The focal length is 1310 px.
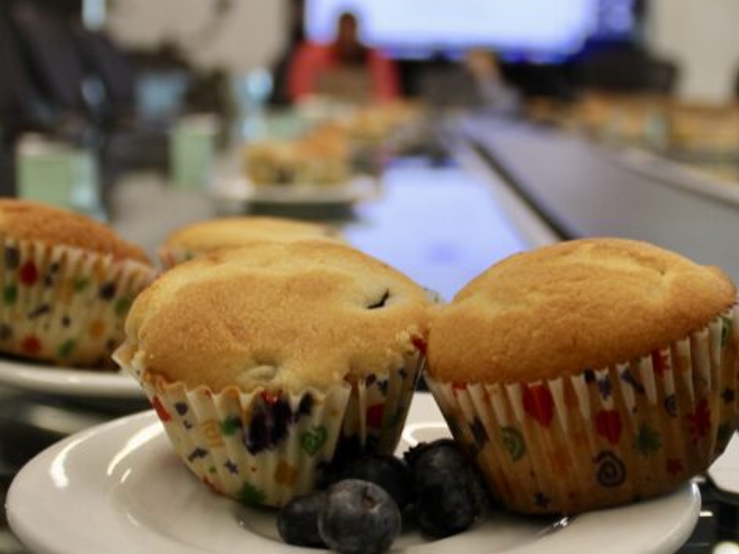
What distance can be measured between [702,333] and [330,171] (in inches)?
56.6

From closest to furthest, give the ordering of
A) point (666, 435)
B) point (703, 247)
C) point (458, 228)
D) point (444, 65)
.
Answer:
point (666, 435), point (703, 247), point (458, 228), point (444, 65)

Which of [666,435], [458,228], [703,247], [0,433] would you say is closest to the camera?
[666,435]

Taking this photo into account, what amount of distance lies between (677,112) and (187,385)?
400 cm

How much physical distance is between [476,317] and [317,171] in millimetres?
1375

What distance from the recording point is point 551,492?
0.49 m

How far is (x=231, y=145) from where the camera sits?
12.9 feet

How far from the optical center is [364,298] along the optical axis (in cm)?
56

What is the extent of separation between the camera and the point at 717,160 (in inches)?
142

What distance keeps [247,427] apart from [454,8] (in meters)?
9.77

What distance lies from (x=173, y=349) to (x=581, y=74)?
9351 millimetres

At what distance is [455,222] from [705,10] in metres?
13.7

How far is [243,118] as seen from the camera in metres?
6.07

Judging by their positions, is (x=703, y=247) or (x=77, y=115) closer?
(x=703, y=247)

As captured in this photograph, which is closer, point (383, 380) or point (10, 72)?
point (383, 380)

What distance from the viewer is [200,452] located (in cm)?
52

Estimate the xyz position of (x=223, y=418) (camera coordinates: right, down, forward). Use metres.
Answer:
(-0.05, 0.05, 0.50)

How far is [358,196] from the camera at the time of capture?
1700mm

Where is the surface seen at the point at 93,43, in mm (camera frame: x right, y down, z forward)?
(-1602, -1363, 7665)

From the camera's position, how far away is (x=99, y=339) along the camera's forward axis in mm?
783

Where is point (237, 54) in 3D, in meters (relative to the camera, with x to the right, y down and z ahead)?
(-1.01, -1.72, 10.10)

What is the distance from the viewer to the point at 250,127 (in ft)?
15.7

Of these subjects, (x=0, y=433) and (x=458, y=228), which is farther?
(x=458, y=228)
